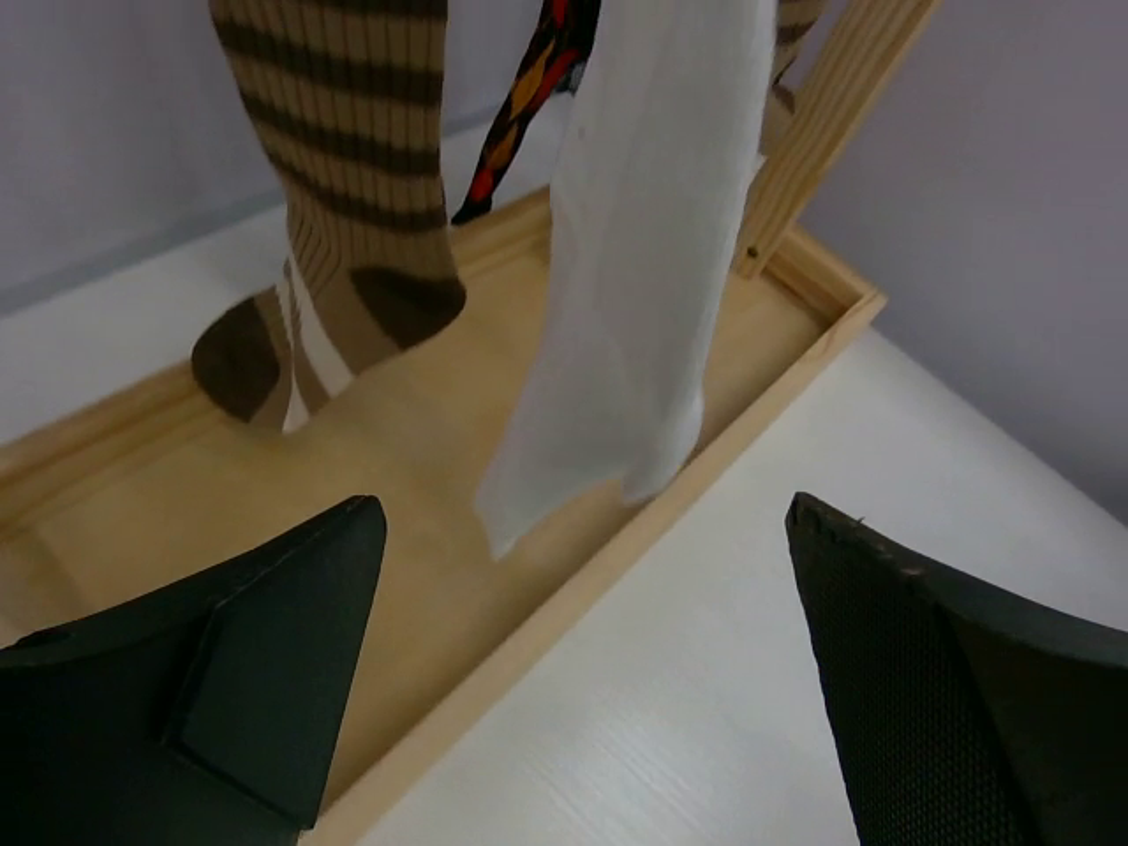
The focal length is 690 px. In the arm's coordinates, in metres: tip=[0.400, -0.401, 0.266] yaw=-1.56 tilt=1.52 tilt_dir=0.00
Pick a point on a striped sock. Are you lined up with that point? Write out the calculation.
Striped sock: pixel (339, 78)
Going straight down, the gripper lands at: (474, 729)
Offset right in the picture: about -0.078 m
Offset up in the picture: about 0.133 m
Picture right, in the arm's axes = (cos(yaw), sin(yaw)) = (cos(-1.56), sin(-1.56)) = (0.011, -1.000)
Picture up, in the arm's axes = (-sin(yaw), cos(yaw)) = (1.000, 0.011)
Move = offset right * picture right + offset up * picture up = -0.078 * (0.011, -1.000) + 0.133 * (1.000, 0.011) = (0.132, 0.079) m
New position = tip + move = (0.400, -0.401) + (0.132, 0.079) = (0.532, -0.322) m
Length of the move = sqrt(0.132^2 + 0.079^2) = 0.154 m
Lined up (within 0.02 m)? 0.154 >= 0.02, so no
